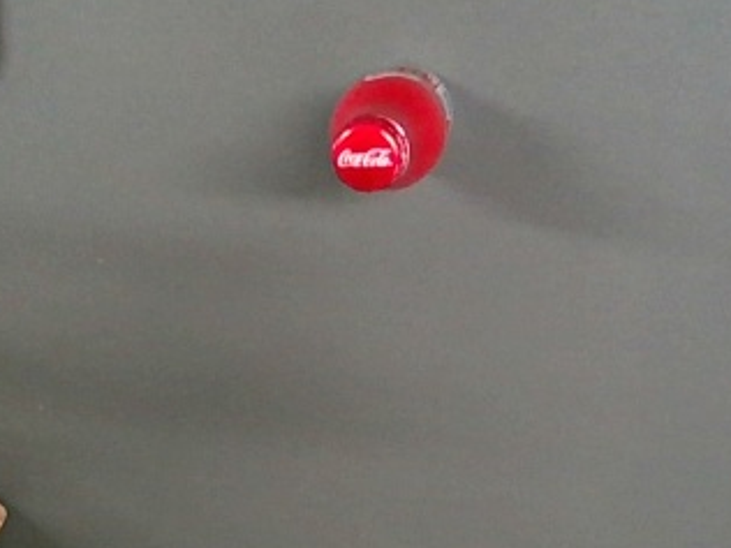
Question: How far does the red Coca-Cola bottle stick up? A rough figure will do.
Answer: 184 mm

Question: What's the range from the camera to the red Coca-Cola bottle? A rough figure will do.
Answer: 331 mm

